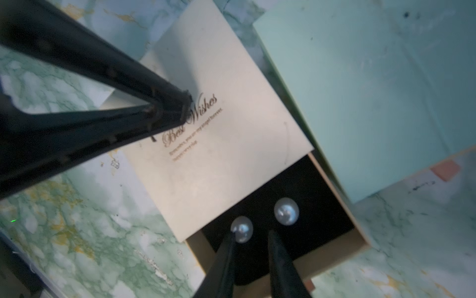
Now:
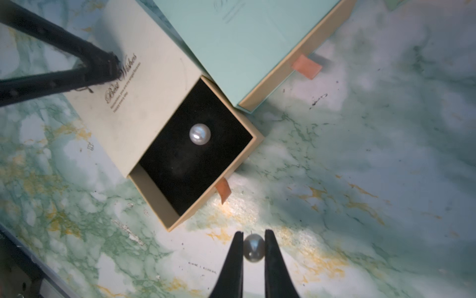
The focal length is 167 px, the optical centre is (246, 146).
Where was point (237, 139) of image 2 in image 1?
[329, 226]
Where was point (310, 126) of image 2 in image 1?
[404, 211]
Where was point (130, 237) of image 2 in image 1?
[157, 273]
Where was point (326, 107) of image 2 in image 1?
[430, 196]
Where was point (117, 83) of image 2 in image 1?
[183, 125]
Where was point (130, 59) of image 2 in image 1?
[207, 101]
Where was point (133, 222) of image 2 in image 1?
[162, 260]
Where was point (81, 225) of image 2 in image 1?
[95, 246]
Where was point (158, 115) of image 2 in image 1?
[238, 183]
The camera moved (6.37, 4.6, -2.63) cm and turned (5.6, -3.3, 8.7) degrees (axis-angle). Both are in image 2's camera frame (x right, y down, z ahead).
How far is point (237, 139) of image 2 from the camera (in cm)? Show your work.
Same point in image 1: (329, 226)
Lens distortion: small
Without the rotation = (329, 226) rotated by (-5.6, 3.3, -8.7) degrees = (360, 234)
Parallax in x = 360 - 237 = 123 px
Pixels from centre = 360 - 246 = 114 px
Depth = (focal length * move right - pixels from centre * move ahead) / parallax = (167 * 6.37 - 114 * (-2.63)) / 123 = (1063.79 - (-299.82)) / 123 = 1363.61 / 123 = 11.1 cm
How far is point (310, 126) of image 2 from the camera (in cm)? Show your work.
Same point in image 1: (404, 211)
Lens distortion: small
Without the rotation = (404, 211) rotated by (-5.6, 3.3, -8.7) degrees = (440, 207)
Parallax in x = 440 - 310 = 130 px
Pixels from centre = 440 - 246 = 194 px
Depth = (focal length * move right - pixels from centre * move ahead) / parallax = (167 * 6.37 - 194 * (-2.63)) / 130 = (1063.79 - (-510.22)) / 130 = 1574.01 / 130 = 12.1 cm
